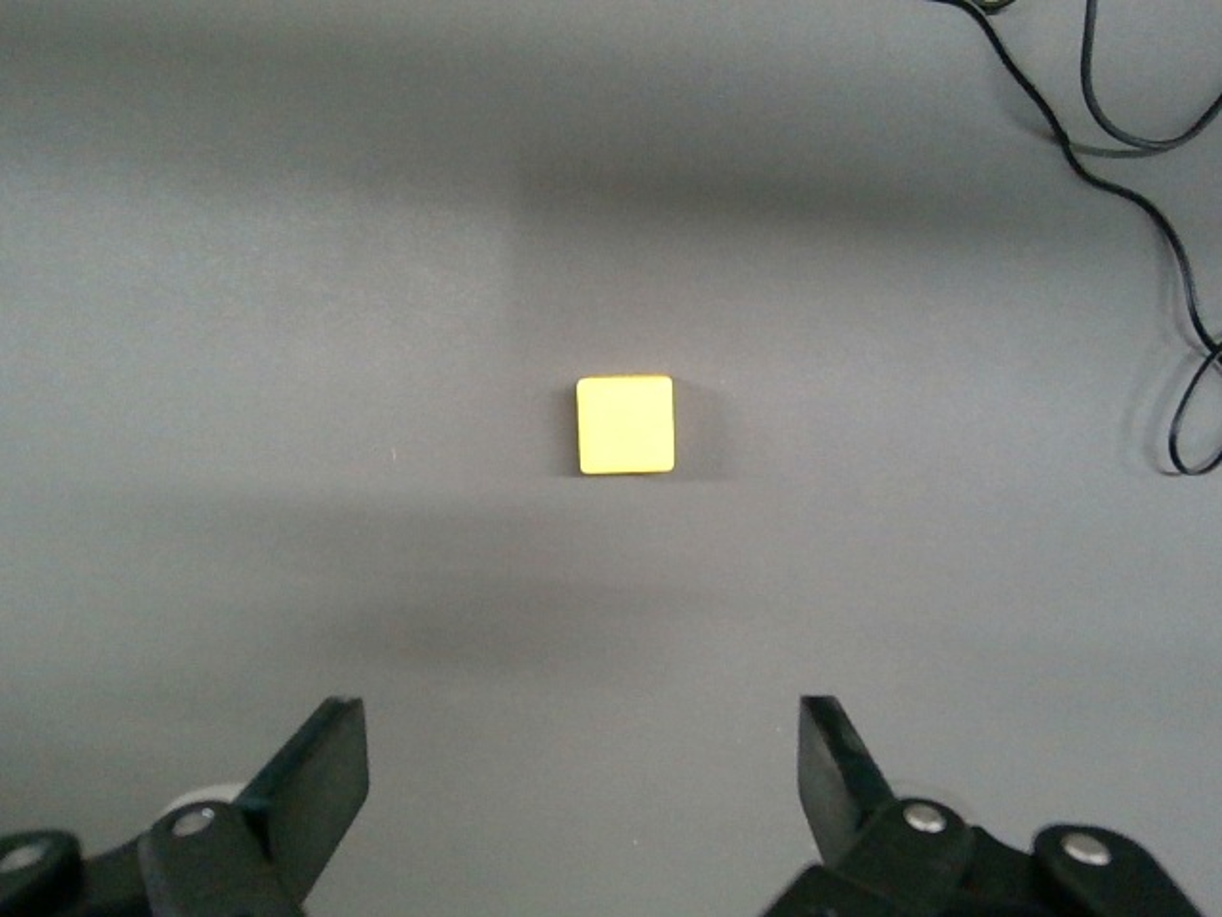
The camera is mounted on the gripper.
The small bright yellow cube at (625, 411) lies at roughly 0.39 metres from the camera.
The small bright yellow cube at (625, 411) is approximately 0.05 metres in width.
